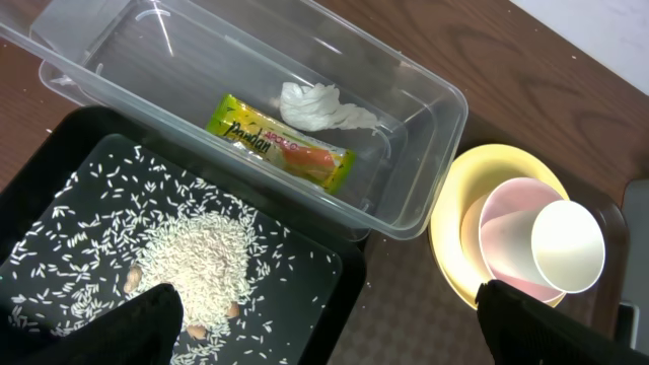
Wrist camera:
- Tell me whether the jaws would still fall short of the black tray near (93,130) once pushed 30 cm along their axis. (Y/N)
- N.
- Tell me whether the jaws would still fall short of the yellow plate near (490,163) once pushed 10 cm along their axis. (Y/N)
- Y.
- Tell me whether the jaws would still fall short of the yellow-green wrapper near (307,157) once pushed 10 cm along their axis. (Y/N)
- Y.
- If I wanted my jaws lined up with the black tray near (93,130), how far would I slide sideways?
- My estimate is 19.9 cm left.
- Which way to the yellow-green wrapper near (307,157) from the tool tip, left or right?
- For the yellow-green wrapper near (307,157), it's left.
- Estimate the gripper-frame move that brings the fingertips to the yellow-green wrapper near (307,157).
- You'd move 1.8 cm left, 4.3 cm down and 21.8 cm forward.
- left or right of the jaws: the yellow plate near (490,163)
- Right, that's it.
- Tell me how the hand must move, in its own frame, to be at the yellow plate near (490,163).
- The TCP reaches the yellow plate near (490,163) after a tool-frame translation of 18.2 cm right, 7.0 cm down and 26.8 cm forward.
